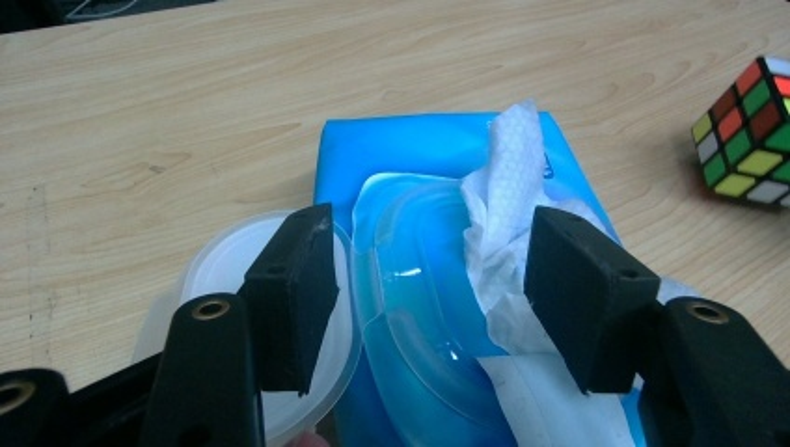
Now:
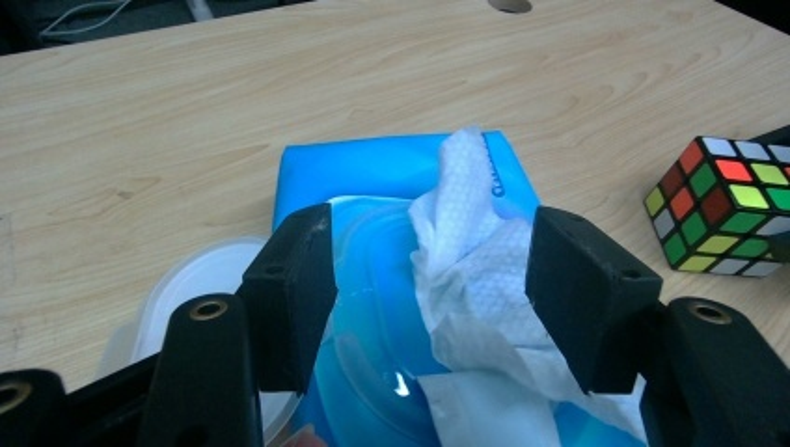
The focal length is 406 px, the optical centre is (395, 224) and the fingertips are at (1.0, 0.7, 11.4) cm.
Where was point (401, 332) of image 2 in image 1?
[456, 311]
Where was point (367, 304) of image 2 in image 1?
[420, 281]
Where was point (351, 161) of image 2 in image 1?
[395, 137]
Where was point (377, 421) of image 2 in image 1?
[436, 403]
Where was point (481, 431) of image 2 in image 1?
[551, 416]
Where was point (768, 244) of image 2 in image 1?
out of view
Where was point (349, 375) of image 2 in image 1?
[404, 353]
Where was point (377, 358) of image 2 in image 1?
[433, 336]
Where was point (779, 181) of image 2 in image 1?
out of view
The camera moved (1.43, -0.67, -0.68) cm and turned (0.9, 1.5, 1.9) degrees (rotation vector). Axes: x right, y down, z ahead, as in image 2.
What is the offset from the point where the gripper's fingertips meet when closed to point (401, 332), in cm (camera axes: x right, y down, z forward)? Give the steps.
Match in image 1: (456, 311)
Lens distortion: small
With the camera's turn undone = (456, 311) rotated by (-0.9, -1.5, -1.9) degrees = (448, 315)
Disparity in x = 448 - 401 = 47 px
Pixels from centre = 448 - 395 = 53 px
Depth = (focal length * move right - pixels from centre * move ahead) / disparity = (406 * 1.43 - 53 * (-0.68)) / 47 = (580.58 - (-36.04)) / 47 = 616.62 / 47 = 13.1 cm
Right of the camera = (x - centre x) * depth / focal length = (401 - 395) * 13.1 / 406 = 0.2 cm
Down from the camera = (y - centre y) * depth / focal length = (332 - 224) * 13.1 / 406 = 3.5 cm
From the fingertips = (right, down, depth) - fingertips = (0.2, 3.5, 13.1) - (1.0, 0.7, 11.4) = (-0.8, 2.8, 1.7) cm
Between the fingers? no
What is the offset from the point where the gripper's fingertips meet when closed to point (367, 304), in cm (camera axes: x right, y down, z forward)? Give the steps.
Match in image 1: (420, 281)
Lens distortion: small
With the camera's turn undone = (420, 281) rotated by (-0.9, -1.5, -1.9) degrees = (411, 287)
Disparity in x = 411 - 367 = 44 px
Pixels from centre = 411 - 395 = 16 px
Depth = (focal length * move right - pixels from centre * move ahead) / disparity = (406 * 1.43 - 16 * (-0.68)) / 44 = (580.58 - (-10.88)) / 44 = 591.46 / 44 = 13.4 cm
Right of the camera = (x - centre x) * depth / focal length = (367 - 395) * 13.4 / 406 = -0.9 cm
Down from the camera = (y - centre y) * depth / focal length = (304 - 224) * 13.4 / 406 = 2.6 cm
From the fingertips = (right, down, depth) - fingertips = (-0.9, 2.6, 13.4) - (1.0, 0.7, 11.4) = (-1.9, 1.9, 2.0) cm
Between the fingers? no
